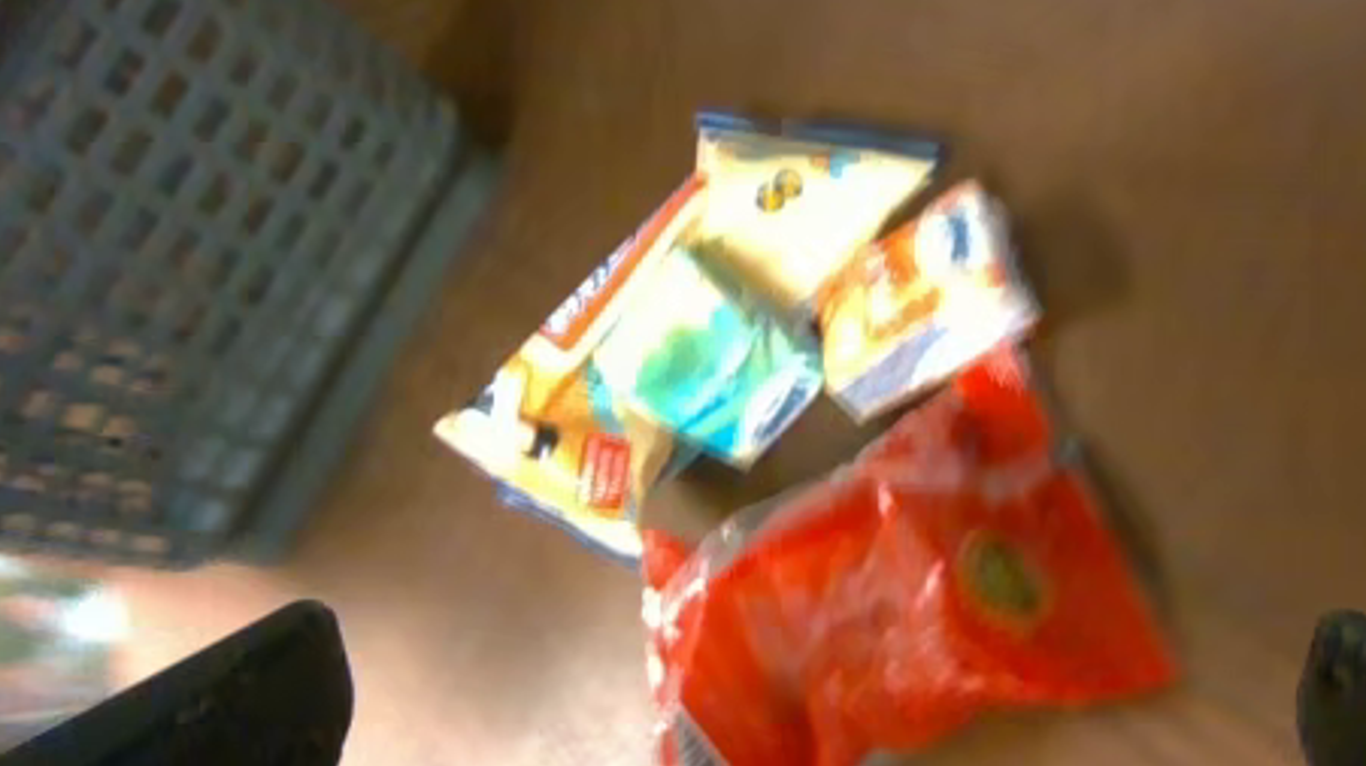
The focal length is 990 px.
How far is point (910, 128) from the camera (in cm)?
42.2
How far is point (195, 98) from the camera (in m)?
0.538
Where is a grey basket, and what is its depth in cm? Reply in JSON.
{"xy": [174, 195], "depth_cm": 54.3}
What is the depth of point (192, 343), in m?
0.572
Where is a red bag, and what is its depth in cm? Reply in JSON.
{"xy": [913, 597], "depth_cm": 26.4}
